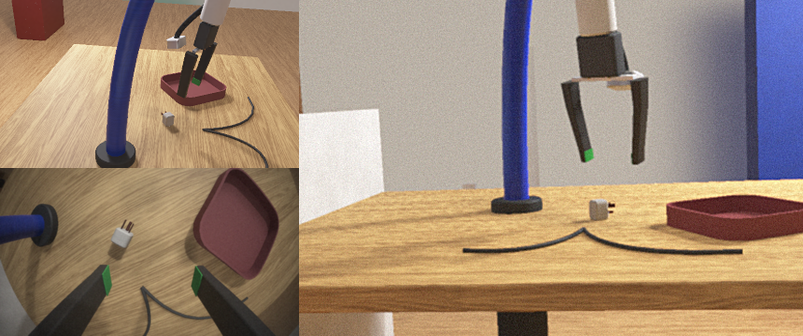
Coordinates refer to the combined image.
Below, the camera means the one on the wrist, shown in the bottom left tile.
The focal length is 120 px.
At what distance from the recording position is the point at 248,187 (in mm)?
166

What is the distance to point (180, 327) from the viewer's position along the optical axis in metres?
0.24

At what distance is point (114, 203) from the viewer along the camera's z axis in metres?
0.19

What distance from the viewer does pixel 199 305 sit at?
0.22 metres

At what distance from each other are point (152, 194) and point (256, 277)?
11.54 inches

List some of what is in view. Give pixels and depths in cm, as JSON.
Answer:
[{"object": "charger", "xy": [123, 235], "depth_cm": 16.7}, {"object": "tray", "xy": [237, 223], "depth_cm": 18.6}]

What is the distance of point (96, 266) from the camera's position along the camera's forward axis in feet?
0.69

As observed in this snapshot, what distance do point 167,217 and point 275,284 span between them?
369 mm

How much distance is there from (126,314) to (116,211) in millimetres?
199

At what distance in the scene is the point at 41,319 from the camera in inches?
10.09

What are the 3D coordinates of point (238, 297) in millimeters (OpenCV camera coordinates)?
(208, 106, 221)

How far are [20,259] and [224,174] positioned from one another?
515 mm

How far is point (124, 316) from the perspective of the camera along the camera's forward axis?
23.1cm

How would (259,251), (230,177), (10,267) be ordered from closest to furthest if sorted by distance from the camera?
(230,177) < (259,251) < (10,267)

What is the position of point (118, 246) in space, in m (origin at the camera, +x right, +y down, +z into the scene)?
(-0.052, -0.009, 0.202)

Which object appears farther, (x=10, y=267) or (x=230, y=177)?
(x=10, y=267)

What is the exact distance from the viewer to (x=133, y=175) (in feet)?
0.58

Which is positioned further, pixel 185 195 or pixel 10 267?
pixel 10 267
